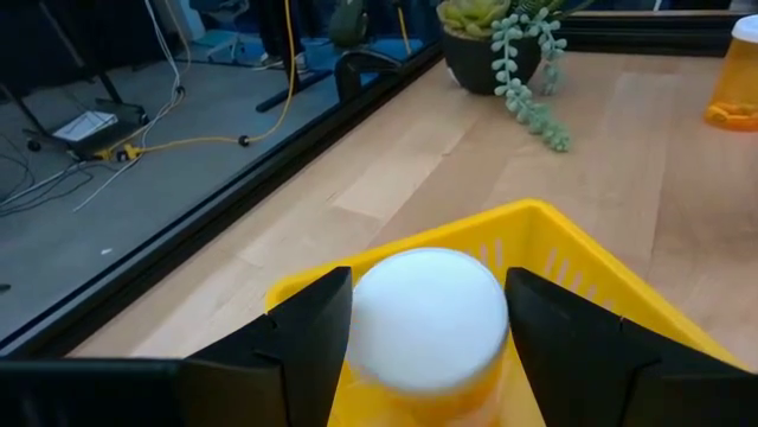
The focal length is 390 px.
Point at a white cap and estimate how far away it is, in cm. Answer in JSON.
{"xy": [430, 308], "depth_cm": 10.3}
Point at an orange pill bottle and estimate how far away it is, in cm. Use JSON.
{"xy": [732, 107], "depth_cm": 26.9}
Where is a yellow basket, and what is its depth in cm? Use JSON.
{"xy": [519, 235], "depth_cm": 17.4}
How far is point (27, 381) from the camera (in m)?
0.036
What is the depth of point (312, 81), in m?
2.991
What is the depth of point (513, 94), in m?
0.319
